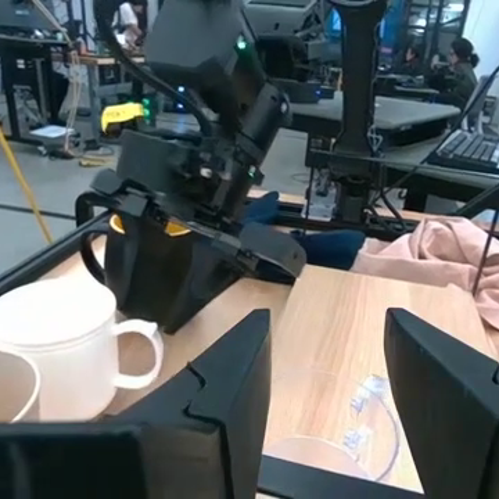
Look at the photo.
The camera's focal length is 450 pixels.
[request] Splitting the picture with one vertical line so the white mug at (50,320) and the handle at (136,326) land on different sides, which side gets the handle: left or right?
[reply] right
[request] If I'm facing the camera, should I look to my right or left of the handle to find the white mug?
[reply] right
